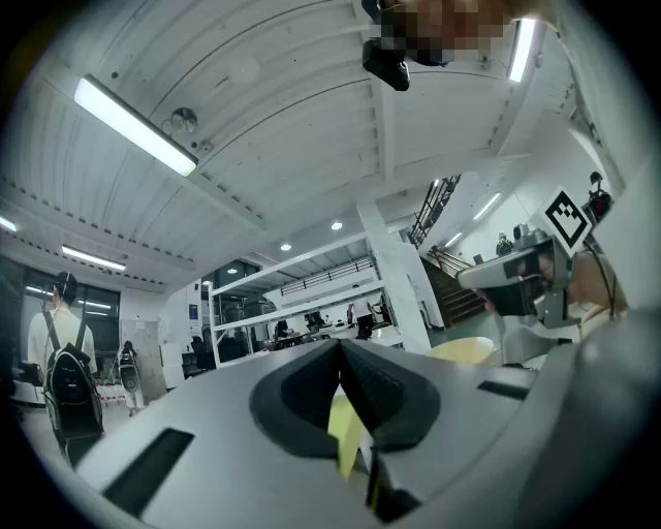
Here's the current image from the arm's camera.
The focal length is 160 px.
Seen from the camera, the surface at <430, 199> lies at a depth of 469 centimetres.
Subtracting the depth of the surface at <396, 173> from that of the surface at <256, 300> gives -35 centimetres.
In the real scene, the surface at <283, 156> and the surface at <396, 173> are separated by 151 centimetres, point to point.
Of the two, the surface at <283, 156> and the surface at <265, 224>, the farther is the surface at <265, 224>.
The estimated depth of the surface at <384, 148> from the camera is 146 centimetres.
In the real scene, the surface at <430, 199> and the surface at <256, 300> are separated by 584 centimetres, point to point.
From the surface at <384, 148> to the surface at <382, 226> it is 91 centimetres.
